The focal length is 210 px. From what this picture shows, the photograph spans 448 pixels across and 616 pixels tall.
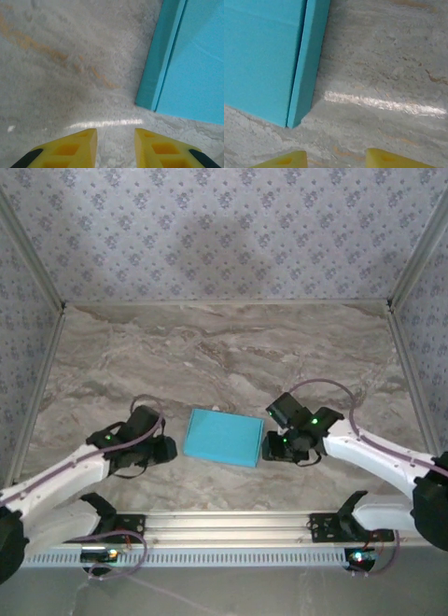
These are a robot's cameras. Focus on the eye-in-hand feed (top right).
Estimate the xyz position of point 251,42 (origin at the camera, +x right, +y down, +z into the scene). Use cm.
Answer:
(-5.0, -2.5, 12.2)

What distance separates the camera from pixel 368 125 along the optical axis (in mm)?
147

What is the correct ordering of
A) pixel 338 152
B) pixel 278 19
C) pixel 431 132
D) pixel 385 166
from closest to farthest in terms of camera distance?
1. pixel 385 166
2. pixel 278 19
3. pixel 431 132
4. pixel 338 152

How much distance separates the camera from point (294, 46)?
0.114 metres

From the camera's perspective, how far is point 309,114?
0.159 meters

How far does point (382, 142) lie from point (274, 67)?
9.0 cm

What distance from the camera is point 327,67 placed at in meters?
0.143

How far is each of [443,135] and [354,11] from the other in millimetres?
96

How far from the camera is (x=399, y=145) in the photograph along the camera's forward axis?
0.145 meters

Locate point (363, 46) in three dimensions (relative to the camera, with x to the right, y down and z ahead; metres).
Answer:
(0.017, -0.023, 0.131)

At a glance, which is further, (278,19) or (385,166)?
(278,19)

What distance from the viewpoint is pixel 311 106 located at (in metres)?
0.156

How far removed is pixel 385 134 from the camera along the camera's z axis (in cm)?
14.6

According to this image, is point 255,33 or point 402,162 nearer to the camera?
point 402,162

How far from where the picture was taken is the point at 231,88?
0.138m

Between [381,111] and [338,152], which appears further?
[338,152]

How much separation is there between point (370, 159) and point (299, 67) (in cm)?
6.3

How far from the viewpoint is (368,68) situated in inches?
5.29

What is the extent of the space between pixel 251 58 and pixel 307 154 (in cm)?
9.1

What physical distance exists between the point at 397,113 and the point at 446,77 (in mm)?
37

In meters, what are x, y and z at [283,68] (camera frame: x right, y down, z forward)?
(-0.030, -0.009, 0.120)

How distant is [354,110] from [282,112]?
0.049 metres

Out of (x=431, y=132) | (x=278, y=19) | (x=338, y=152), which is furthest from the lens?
(x=338, y=152)
